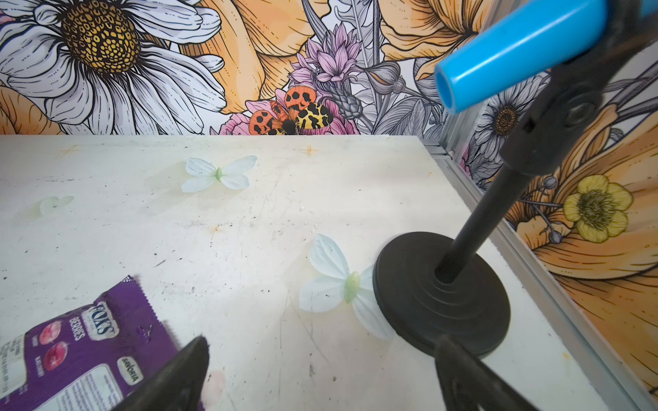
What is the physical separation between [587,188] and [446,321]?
0.232m

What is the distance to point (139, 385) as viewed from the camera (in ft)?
0.470

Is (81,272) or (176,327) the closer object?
(176,327)

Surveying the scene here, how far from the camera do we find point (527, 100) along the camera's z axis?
1.044ft

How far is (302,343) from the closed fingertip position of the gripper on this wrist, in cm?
9.8

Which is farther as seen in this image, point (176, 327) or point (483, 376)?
point (176, 327)

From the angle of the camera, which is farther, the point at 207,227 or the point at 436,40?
the point at 436,40

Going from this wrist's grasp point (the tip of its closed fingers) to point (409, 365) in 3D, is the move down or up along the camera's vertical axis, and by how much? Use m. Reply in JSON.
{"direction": "down", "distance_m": 0.053}

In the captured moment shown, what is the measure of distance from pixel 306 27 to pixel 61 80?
0.382 m

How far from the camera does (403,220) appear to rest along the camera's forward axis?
27.8 centimetres

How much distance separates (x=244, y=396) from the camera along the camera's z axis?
158mm

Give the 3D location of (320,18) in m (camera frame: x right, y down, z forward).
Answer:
(-0.003, -0.266, 0.328)

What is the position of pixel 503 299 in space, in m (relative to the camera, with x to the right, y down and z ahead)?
(0.153, 0.064, 0.194)

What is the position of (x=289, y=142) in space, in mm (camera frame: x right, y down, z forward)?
(-58, -121, 398)

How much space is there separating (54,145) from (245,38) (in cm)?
34.8

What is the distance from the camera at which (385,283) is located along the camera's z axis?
205 mm

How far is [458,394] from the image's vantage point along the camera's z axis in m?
0.080

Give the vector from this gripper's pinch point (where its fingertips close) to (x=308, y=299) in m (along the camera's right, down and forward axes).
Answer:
(-0.011, 0.018, 0.111)

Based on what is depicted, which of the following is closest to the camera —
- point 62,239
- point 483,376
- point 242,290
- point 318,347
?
point 483,376

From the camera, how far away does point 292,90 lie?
38.8 cm

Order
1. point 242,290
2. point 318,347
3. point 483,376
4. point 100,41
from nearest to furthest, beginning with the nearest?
point 483,376, point 318,347, point 242,290, point 100,41

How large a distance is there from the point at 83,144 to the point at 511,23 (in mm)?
547

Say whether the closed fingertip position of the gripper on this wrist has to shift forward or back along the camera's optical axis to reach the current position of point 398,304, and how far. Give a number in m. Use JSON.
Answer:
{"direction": "forward", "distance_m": 0.095}

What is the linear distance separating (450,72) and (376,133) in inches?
14.83

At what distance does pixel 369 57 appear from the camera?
364 millimetres

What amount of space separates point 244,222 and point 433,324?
8.27 inches

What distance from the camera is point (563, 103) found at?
99mm
